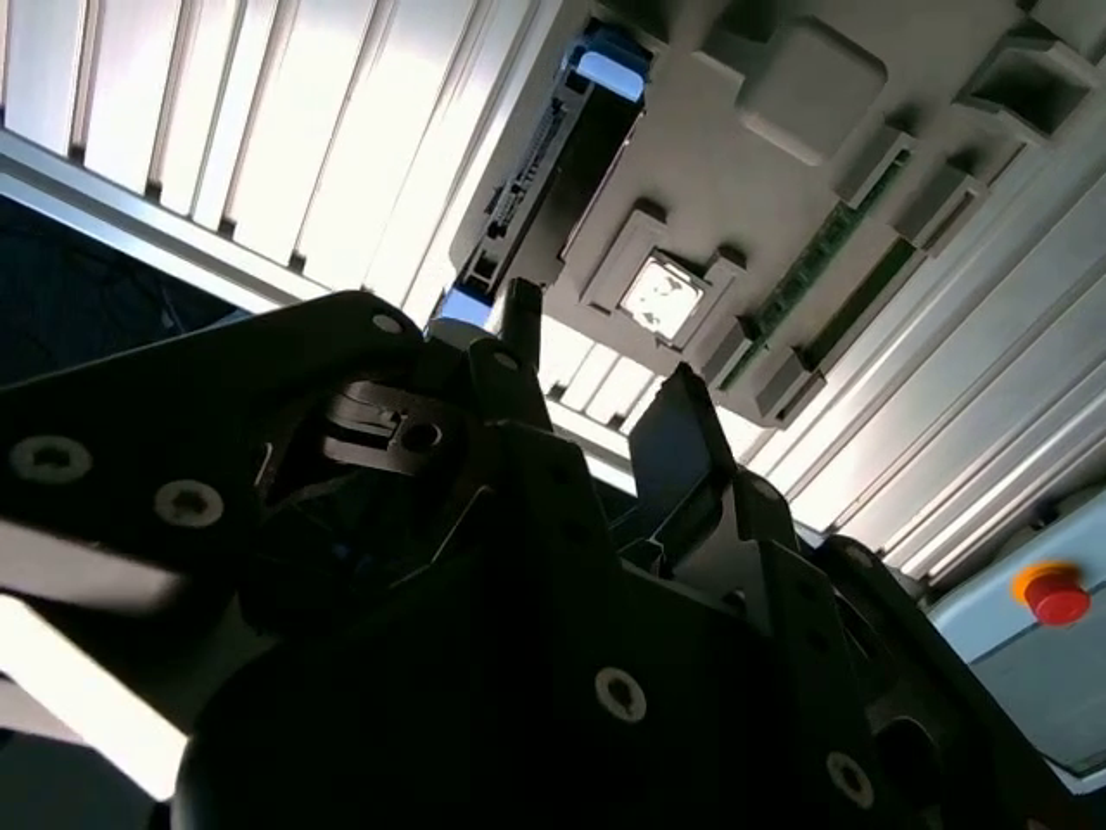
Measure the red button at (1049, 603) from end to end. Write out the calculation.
Actual size: about 2.9 cm
Edge pixels: (1034, 614), (1078, 584)
Size in the image = sqrt((1078 - 1034)^2 + (614 - 584)^2) = 53 px
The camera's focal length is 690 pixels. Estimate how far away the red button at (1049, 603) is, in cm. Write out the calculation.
Depth = focal length * actual size / size in the image = 690 * 2.9 / 53 = 37.8 cm
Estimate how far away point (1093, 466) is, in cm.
39.4
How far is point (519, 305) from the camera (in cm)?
14.1
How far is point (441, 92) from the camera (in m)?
0.318
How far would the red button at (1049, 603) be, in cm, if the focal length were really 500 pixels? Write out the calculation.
Depth = focal length * actual size / size in the image = 500 * 2.9 / 53 = 27.4 cm
